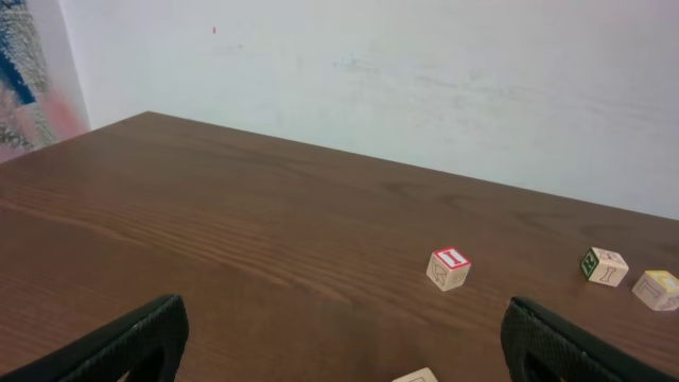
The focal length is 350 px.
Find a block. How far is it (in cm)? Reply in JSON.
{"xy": [449, 266], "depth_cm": 34.6}
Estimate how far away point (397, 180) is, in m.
0.561
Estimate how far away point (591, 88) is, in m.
0.534
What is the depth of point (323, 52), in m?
0.618
